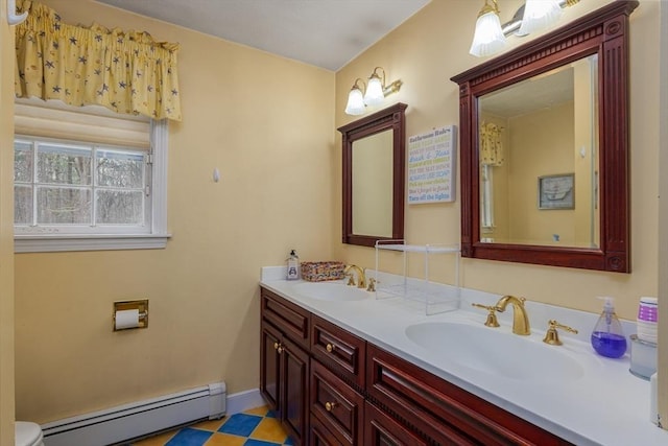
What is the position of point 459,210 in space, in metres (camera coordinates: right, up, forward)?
(0.58, 0.06, 1.52)

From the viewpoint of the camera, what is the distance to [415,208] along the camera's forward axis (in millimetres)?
1769

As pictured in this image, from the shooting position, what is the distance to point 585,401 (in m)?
0.72

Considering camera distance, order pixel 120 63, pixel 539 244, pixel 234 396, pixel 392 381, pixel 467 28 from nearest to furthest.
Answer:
pixel 392 381 < pixel 539 244 < pixel 467 28 < pixel 120 63 < pixel 234 396

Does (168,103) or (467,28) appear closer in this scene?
(467,28)

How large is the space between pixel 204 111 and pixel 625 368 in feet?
7.35

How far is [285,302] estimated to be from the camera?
182cm

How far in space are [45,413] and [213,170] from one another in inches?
59.4

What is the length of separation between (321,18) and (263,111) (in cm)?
68

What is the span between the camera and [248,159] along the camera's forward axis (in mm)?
2178

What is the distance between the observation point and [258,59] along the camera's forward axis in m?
2.21

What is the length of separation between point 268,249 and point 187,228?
1.74ft

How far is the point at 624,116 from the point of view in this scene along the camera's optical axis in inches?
39.3

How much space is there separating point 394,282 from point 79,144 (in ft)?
6.13

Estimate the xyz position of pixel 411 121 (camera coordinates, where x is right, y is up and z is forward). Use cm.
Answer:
(42, 55, 180)

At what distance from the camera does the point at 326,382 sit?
1.41m

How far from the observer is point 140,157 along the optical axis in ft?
6.32

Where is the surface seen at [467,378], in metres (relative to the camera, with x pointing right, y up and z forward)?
(0.32, -0.38, 0.80)

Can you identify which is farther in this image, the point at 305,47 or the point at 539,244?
the point at 305,47

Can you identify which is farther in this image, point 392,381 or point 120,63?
point 120,63

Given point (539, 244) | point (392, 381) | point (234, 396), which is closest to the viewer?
point (392, 381)

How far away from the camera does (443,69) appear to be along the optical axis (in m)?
1.61

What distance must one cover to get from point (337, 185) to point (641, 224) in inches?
68.8
